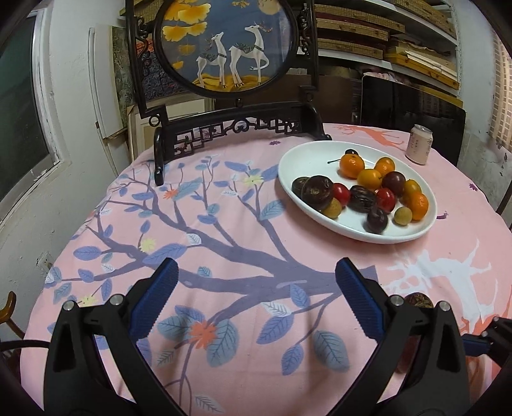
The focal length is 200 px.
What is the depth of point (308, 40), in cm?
32.9
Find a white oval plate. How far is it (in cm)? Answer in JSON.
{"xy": [308, 159], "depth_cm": 33.3}
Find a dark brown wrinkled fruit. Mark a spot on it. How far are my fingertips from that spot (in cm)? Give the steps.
Where the fingertips would meet: at (255, 254), depth ≈ 13.1 cm
Dark brown wrinkled fruit: at (317, 189), depth ≈ 21.3 cm
Forward = object depth − fingertip depth = 21.3 − 13.1 = 8.2 cm
Right of the fingertips ≈ 6.9 cm
Down from the fingertips ≈ -4.9 cm
Straight-line distance = √(forward² + right² + down²) = √(8.2² + 6.9² + (-4.9)²) = 11.8 cm
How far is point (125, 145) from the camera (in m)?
1.18
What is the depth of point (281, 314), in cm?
14.9
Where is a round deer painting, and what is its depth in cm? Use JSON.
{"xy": [224, 46], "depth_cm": 29.4}
